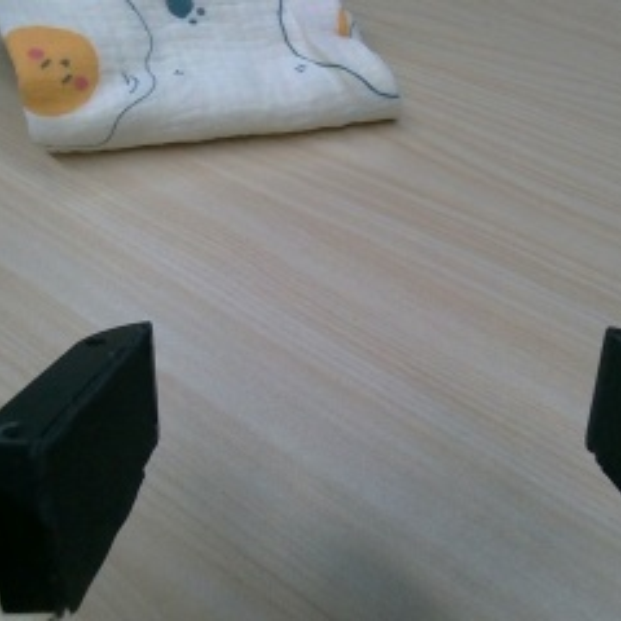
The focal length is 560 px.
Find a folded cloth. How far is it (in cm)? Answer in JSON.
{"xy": [197, 63], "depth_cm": 22.3}
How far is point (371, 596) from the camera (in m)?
0.131
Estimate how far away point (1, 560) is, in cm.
6.5
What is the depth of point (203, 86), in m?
0.218
